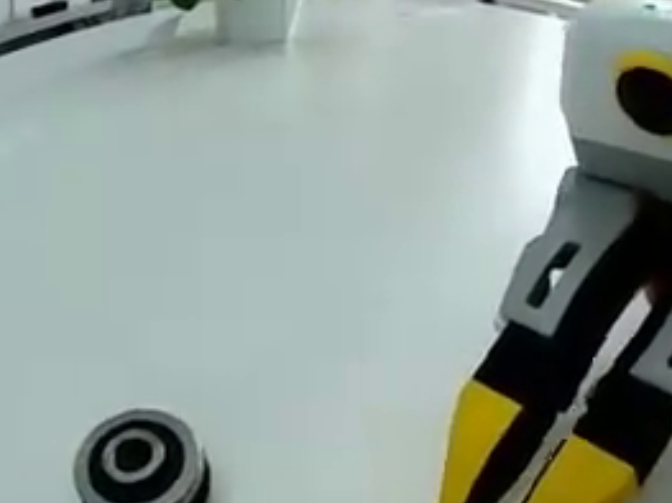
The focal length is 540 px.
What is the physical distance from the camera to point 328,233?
292 mm

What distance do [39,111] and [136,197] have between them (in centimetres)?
31.1

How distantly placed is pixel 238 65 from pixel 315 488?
57.7 cm

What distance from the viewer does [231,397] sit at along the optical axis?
0.628 feet

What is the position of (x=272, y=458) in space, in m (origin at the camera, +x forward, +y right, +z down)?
(0.169, -0.023, 0.066)

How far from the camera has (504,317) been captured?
0.16 m

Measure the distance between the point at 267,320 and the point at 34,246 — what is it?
0.16m

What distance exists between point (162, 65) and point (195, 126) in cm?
28.4

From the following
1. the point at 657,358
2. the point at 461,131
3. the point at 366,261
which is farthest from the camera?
the point at 461,131

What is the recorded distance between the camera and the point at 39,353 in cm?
21.0

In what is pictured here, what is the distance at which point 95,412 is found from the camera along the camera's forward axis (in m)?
0.18

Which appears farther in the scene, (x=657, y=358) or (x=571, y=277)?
(x=571, y=277)

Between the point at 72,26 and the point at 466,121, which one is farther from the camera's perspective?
the point at 72,26

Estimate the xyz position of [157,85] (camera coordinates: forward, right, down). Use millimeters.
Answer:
(567, -206, -186)

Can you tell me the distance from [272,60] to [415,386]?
1.849ft

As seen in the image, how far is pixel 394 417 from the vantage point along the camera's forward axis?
183mm

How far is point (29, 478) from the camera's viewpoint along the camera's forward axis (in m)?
0.16

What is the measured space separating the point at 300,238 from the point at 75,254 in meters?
0.13

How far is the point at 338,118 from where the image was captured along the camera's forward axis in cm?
45.8

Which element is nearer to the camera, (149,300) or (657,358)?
(657,358)

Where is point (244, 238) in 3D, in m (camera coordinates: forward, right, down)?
(0.286, -0.049, -0.007)

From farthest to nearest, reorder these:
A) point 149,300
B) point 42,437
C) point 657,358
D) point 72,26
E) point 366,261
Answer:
point 72,26, point 366,261, point 149,300, point 42,437, point 657,358

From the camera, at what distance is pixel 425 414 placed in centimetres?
18.4
